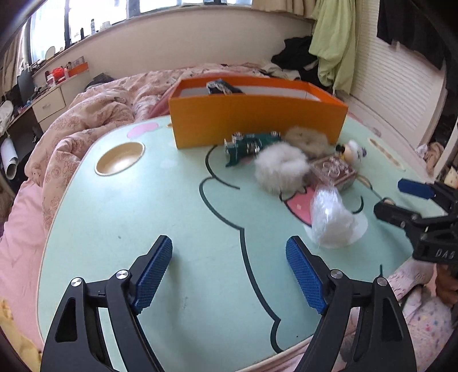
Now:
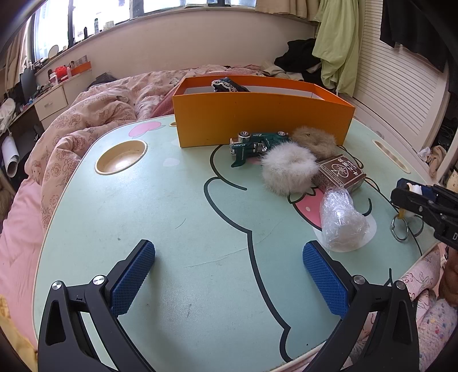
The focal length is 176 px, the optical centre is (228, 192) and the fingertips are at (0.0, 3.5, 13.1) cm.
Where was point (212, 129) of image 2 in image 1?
[207, 130]
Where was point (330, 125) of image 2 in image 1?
[323, 124]
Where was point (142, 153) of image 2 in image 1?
[140, 155]
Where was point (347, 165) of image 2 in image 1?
[338, 164]
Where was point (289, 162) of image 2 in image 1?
[280, 162]
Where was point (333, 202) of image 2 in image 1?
[322, 201]
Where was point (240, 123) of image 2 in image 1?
[234, 124]
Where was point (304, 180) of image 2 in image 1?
[294, 179]
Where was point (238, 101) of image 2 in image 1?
[232, 103]
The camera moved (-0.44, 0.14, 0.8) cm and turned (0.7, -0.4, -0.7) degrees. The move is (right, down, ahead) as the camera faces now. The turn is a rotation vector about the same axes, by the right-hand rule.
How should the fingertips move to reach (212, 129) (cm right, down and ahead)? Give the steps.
Same point in image 1: (207, 130)
Lens distortion: small
With the camera's turn undone = (207, 130) rotated by (-0.7, 0.4, 0.7) degrees = (209, 132)
Parallax in x = 209 - 212 = -3 px, too small to triangulate
Depth ≈ 19.2 cm
Right of the camera ≈ -1.8 cm
Down from the camera ≈ -7.2 cm
From the fingertips = (right, down, depth) - fingertips = (-1.8, -7.2, 19.2) - (0.0, 3.5, 13.1) = (-1.8, -10.7, 6.1) cm
Would closing now pinch that exact spot? no
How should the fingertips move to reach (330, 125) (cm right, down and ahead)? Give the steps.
Same point in image 1: (323, 124)
Lens distortion: too large to triangulate
Depth ≈ 19.6 cm
Right of the camera ≈ 13.8 cm
Down from the camera ≈ -9.0 cm
From the fingertips = (right, down, depth) - fingertips = (13.8, -9.0, 19.6) - (0.0, 3.5, 13.1) = (13.8, -12.5, 6.5) cm
Would closing now pinch that exact spot? no
